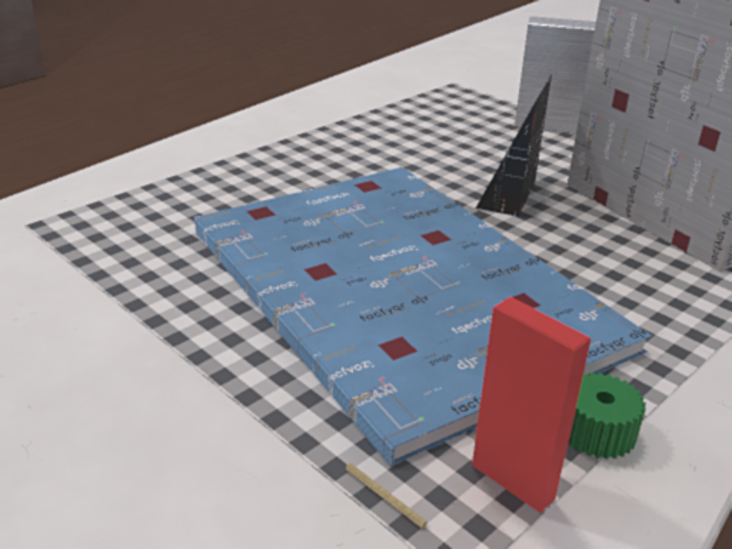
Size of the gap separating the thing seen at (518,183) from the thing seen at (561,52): 107 millimetres
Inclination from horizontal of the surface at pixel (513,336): 90°
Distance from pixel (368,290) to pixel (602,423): 160 millimetres
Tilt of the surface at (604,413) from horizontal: 1°
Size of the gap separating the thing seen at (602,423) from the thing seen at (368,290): 13 millimetres
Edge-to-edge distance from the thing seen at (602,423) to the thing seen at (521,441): 33 millimetres
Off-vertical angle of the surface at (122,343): 90°
